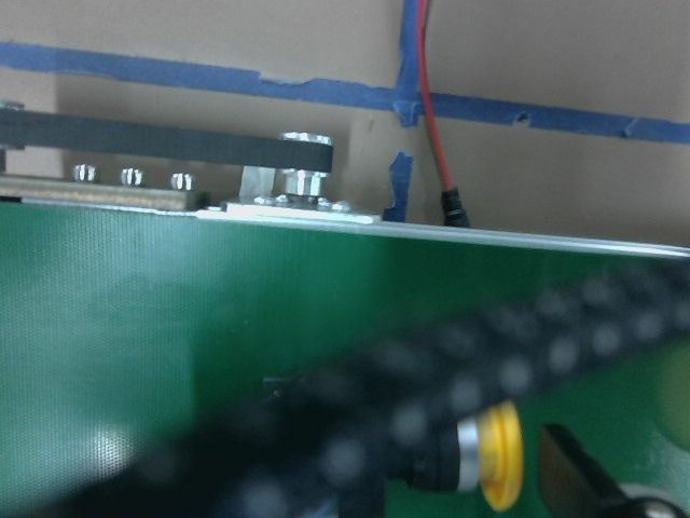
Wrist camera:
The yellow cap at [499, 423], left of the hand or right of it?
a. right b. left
a

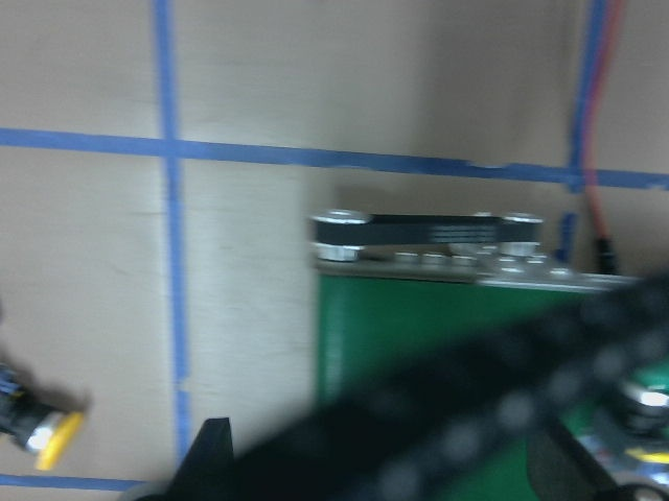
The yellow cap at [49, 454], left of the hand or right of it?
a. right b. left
b

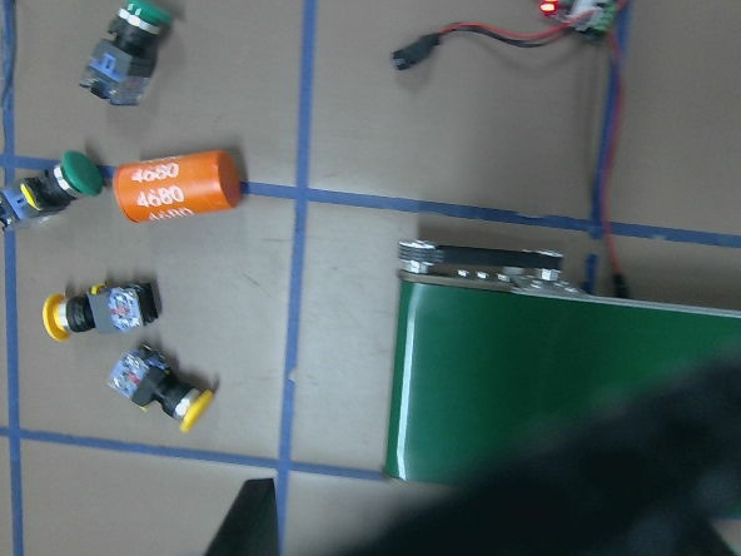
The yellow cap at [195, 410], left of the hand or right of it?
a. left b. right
a

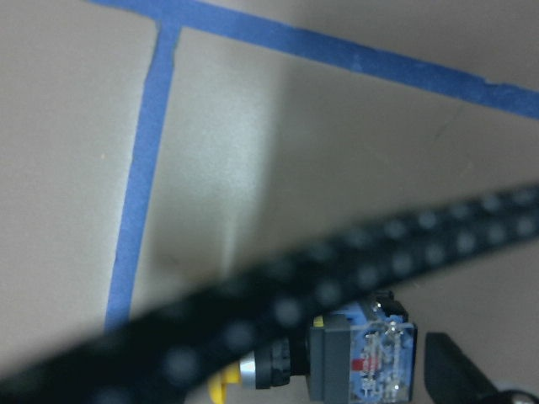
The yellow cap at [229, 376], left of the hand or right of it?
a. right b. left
b

